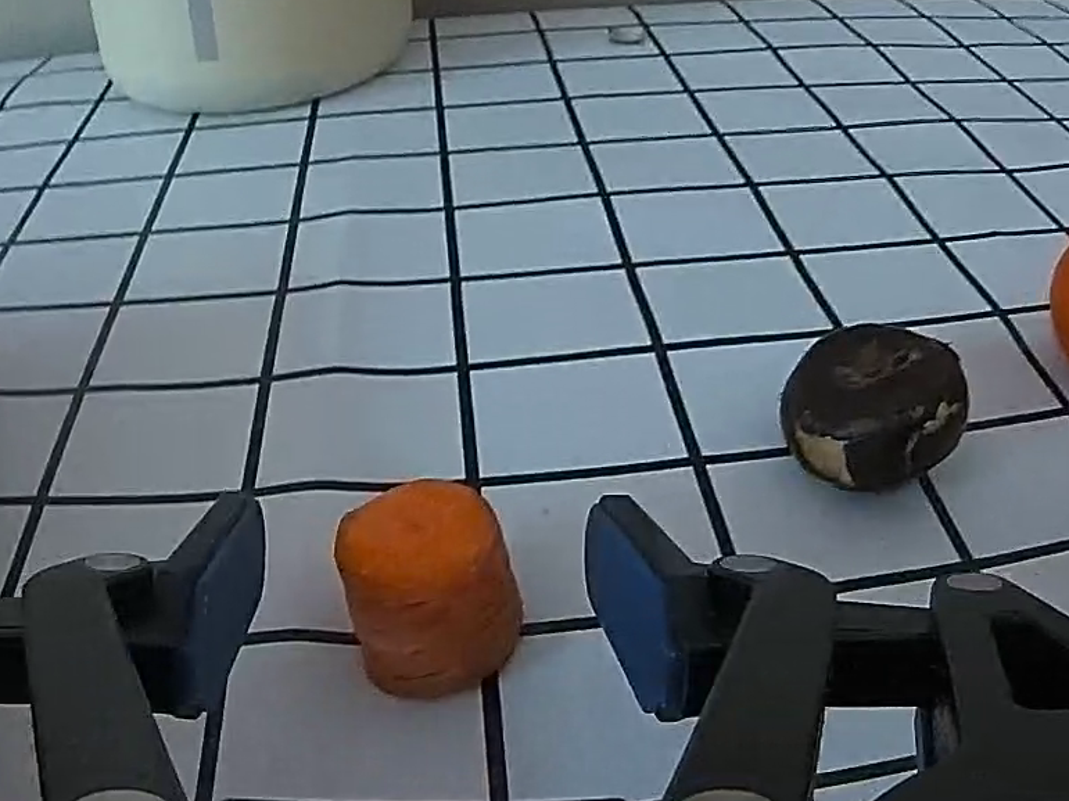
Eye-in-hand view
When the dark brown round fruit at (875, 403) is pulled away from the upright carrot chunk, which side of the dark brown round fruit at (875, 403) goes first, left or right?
right
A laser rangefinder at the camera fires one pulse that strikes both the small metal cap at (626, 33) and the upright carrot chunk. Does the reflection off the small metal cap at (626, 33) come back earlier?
no
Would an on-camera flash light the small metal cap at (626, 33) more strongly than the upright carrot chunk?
no
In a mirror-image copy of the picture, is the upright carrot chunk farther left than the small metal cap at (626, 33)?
no
